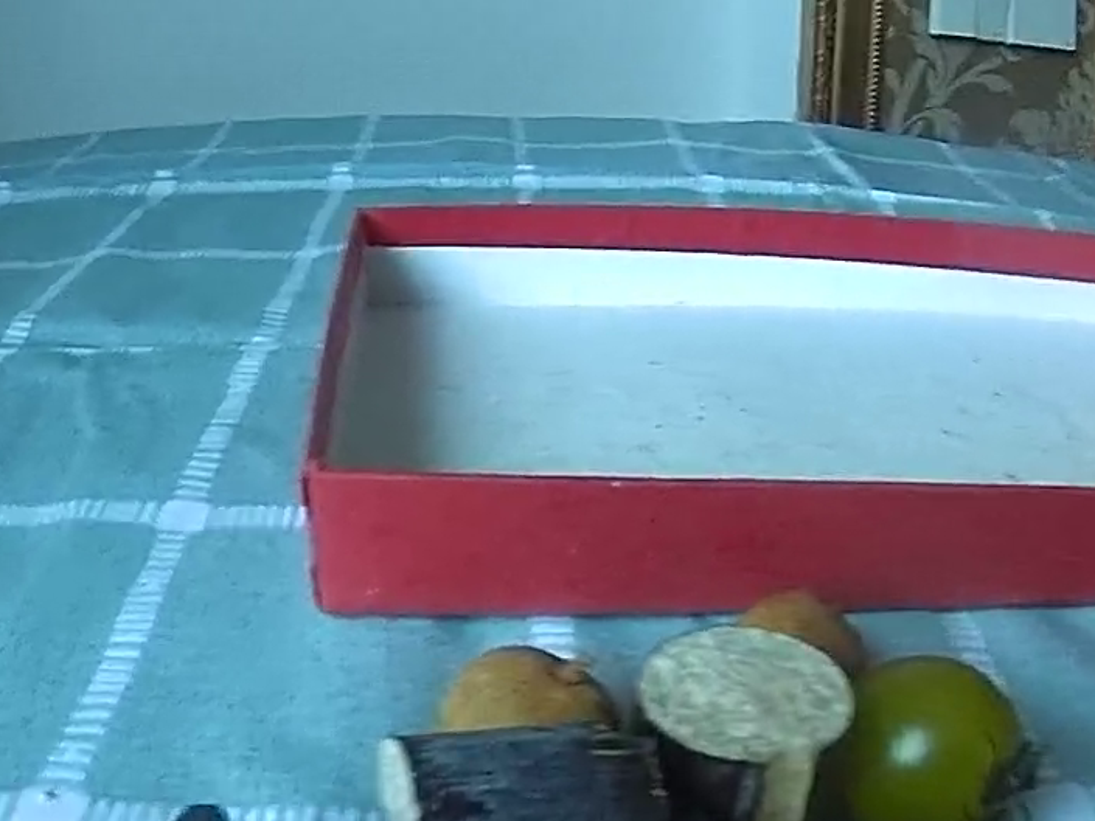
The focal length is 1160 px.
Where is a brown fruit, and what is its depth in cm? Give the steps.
Position in the image: (511, 689)
Edge pixels: (448, 690), (598, 684)
Size in the image = √((598 - 448)² + (690 - 684)²) = 150 px
Real size ≈ 2.5 cm
Depth = focal length × real size / size in the image = 1160 × 2.5 / 150 = 19.3 cm
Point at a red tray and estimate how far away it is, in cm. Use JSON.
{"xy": [572, 408], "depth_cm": 32.0}
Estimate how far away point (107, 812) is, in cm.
19.2
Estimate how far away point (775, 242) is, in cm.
38.6
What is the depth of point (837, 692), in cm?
17.0
